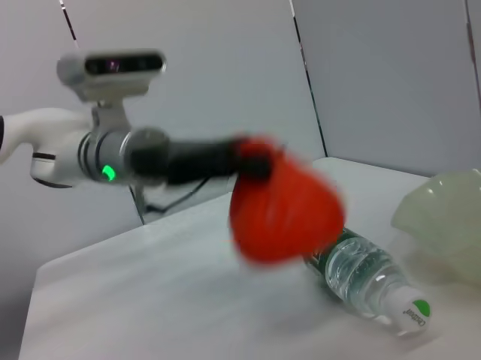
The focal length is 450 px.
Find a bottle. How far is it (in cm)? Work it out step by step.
Position in the image: (367, 280)
Endpoints: (353, 309), (395, 263)
Span in pixels = sqrt((395 - 353)**2 + (309 - 263)**2) = 62 px
True span ~ 5.7 cm
Distance = focal length * true span / span in pixels = 450 * 5.7 / 62 = 41.4 cm
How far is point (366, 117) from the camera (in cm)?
78.3
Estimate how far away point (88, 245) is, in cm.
82.7
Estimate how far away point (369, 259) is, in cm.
40.3
